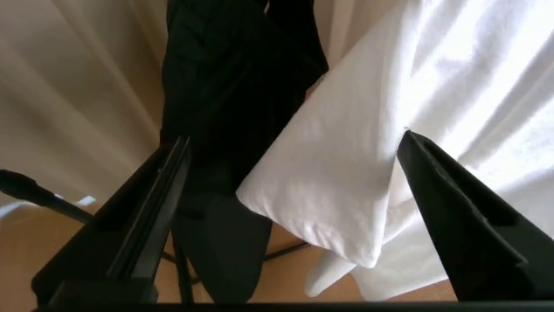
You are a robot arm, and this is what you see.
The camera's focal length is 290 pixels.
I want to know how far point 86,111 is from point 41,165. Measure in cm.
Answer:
28.1 cm or so.
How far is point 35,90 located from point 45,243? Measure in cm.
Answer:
I'd say 85.5 cm.
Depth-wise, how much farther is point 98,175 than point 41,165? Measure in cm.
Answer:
About 15.3 cm further away.
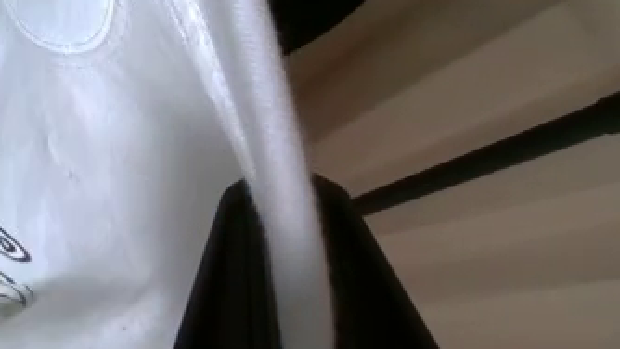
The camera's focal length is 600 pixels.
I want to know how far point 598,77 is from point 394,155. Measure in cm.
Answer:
38.5 cm or so.
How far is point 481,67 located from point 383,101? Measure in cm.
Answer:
I'd say 19.6 cm.
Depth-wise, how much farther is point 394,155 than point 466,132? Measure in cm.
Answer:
About 14.4 cm further away.
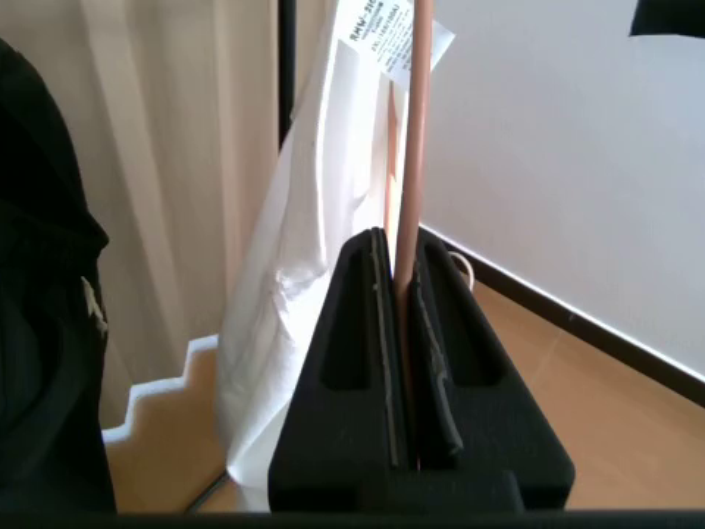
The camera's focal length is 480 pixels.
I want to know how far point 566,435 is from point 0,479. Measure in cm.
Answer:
128.7 cm or so.
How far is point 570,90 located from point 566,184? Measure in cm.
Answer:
I'd say 25.0 cm.
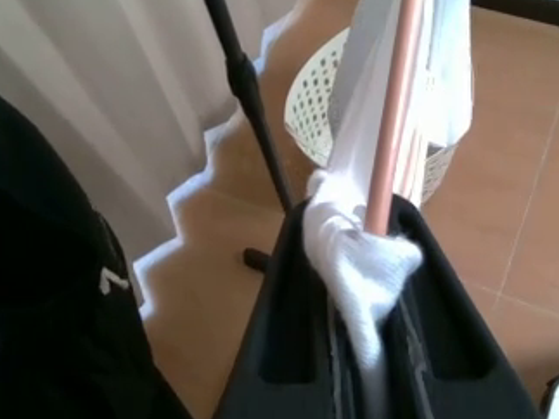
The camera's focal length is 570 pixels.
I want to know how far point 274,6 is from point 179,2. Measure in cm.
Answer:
45.0 cm or so.
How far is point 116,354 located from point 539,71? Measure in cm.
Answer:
I'd say 134.6 cm.
